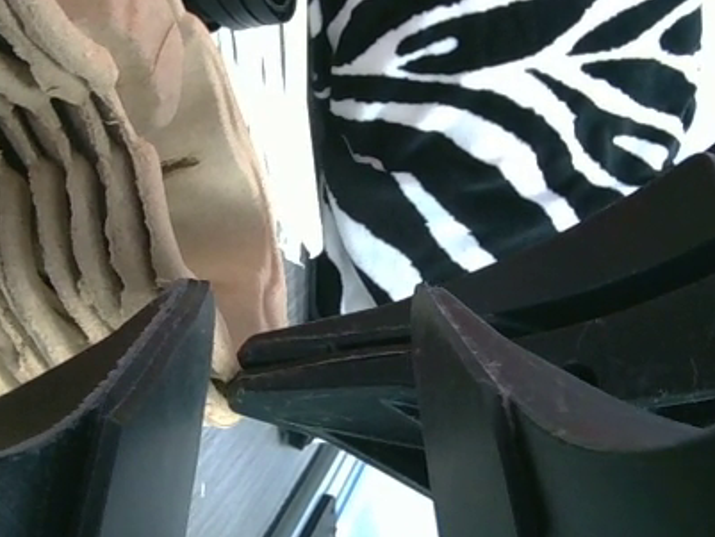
The depth of the spot at pixel column 592, row 82 is 52.2 cm.
The spot at pixel column 13, row 157 appears at a camera distance of 15.0 cm.
In the real scene, the spot at pixel column 248, row 461 and the spot at pixel column 20, row 343 are separated by 36.5 cm, point to point.
Weighing the spot at pixel column 427, row 157 against the spot at pixel column 571, row 234 for camera distance, the nearer is the spot at pixel column 571, row 234.
As for the spot at pixel column 248, row 461 and the spot at pixel column 20, row 343, the farther away is the spot at pixel column 248, row 461.
